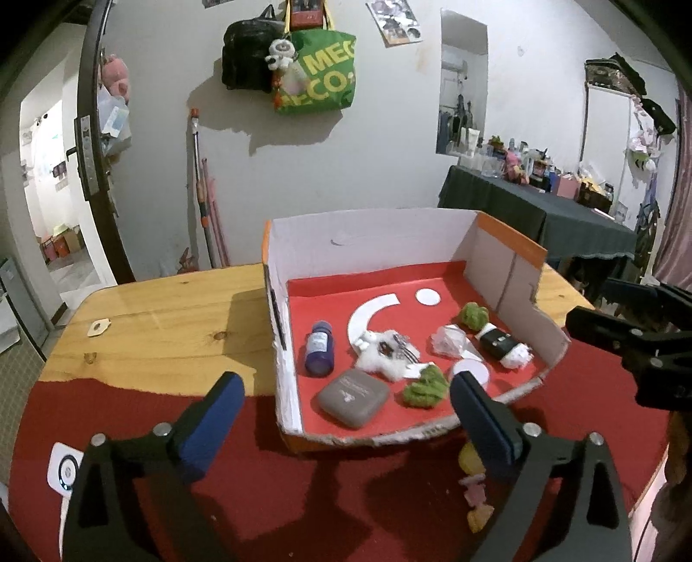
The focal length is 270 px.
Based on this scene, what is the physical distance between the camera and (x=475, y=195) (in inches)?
40.02

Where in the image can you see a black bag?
[245,61]

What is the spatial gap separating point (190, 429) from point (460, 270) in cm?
37.8

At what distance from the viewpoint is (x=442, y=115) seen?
103.2cm

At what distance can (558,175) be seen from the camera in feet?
3.20

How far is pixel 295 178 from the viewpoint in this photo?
109.8 centimetres

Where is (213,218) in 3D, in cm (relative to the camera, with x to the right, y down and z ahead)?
(-62.0, -38.0, 108.8)

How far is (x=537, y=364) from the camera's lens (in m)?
0.23

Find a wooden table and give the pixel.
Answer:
[164, 316]

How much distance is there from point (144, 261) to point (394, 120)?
1493 millimetres

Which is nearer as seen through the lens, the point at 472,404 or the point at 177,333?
the point at 472,404

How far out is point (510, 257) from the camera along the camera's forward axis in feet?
0.90

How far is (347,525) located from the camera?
0.14 m

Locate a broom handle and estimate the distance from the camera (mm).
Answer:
(201, 190), 959 mm

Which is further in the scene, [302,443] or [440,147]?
[440,147]

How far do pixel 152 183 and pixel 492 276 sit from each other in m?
1.40

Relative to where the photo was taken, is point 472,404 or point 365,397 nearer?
point 472,404

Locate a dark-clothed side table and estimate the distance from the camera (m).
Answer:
(536,212), 0.699 m

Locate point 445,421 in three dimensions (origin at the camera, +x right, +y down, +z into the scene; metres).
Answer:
(0.069, 0.085, 0.162)

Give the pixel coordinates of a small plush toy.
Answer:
(281,52)

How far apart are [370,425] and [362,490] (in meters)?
0.05

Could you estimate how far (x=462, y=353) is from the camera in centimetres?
25.0

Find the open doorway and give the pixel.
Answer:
(48, 186)
